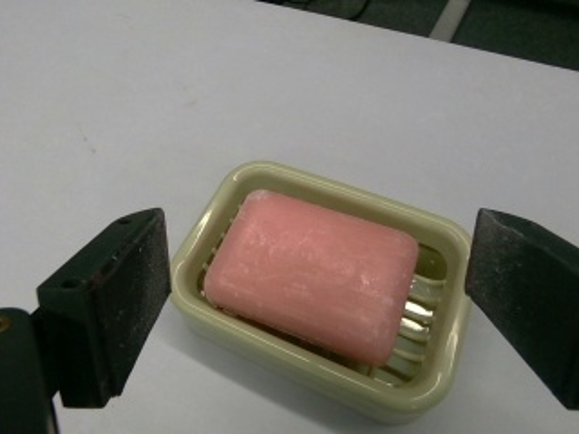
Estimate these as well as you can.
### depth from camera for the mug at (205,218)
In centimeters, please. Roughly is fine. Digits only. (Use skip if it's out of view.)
skip

